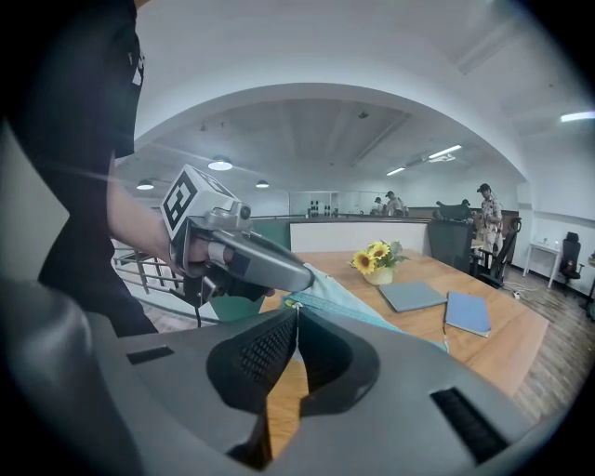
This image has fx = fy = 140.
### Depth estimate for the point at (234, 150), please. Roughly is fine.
Roughly 326 cm from the viewpoint.

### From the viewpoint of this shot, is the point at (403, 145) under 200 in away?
yep

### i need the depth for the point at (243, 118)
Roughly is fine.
Estimated at 220 cm.

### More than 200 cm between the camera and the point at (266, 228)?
nope

